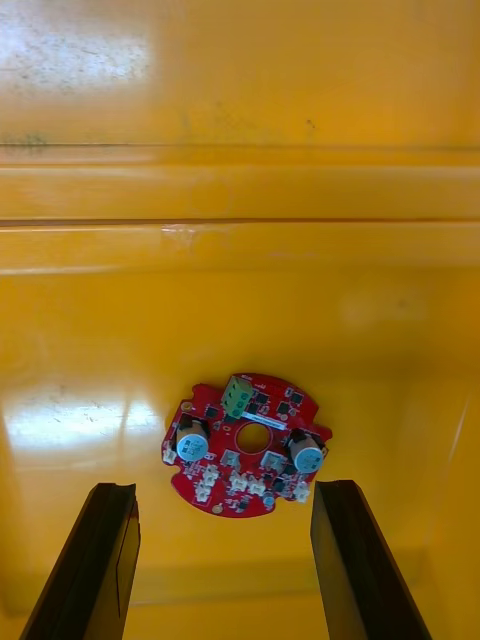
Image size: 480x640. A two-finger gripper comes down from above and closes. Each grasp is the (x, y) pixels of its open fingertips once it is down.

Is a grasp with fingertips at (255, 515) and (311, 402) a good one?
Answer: Yes

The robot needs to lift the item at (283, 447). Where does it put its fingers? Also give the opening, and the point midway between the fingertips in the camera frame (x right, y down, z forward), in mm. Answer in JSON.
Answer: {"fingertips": [[156, 466], [276, 505]], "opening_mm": 81, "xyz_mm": [-7, 106, 235]}

